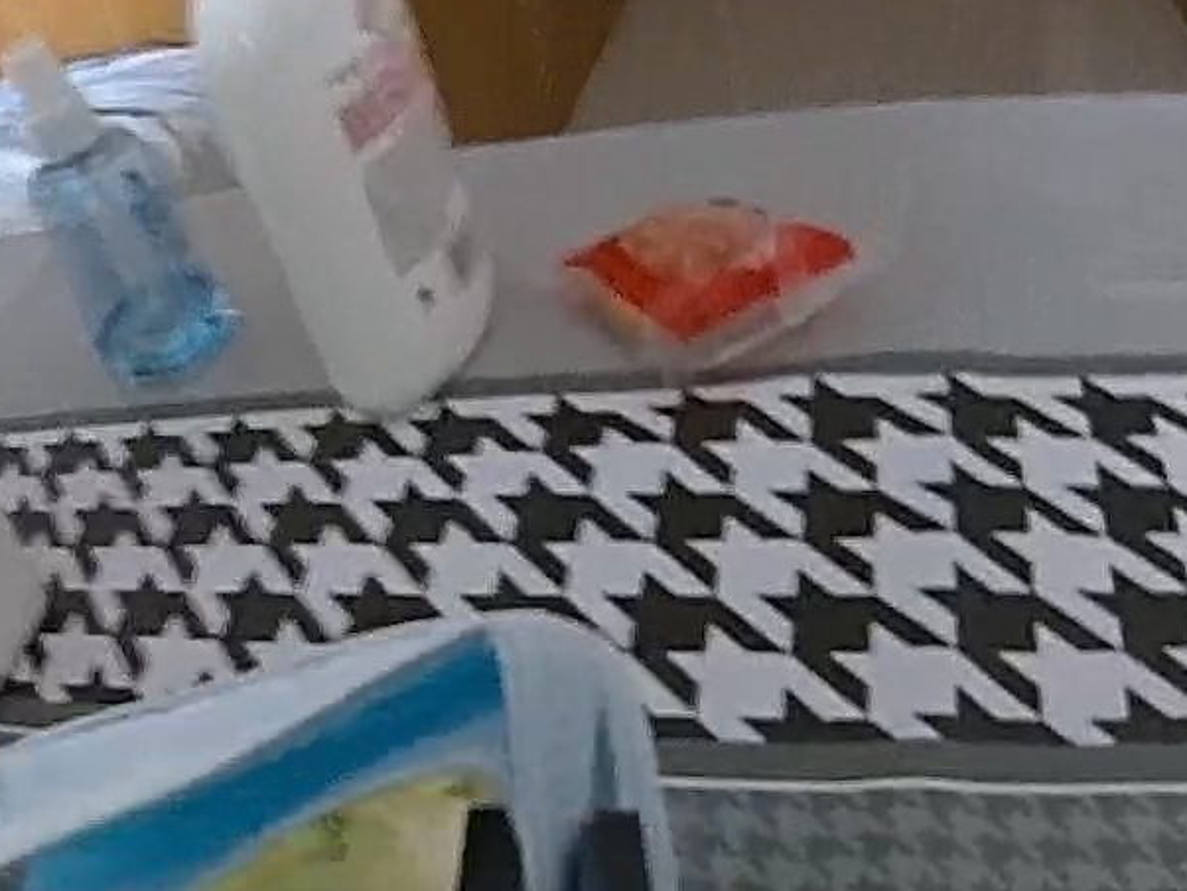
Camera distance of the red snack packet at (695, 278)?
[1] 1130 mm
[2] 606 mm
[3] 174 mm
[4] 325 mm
4
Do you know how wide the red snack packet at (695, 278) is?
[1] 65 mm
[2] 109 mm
1
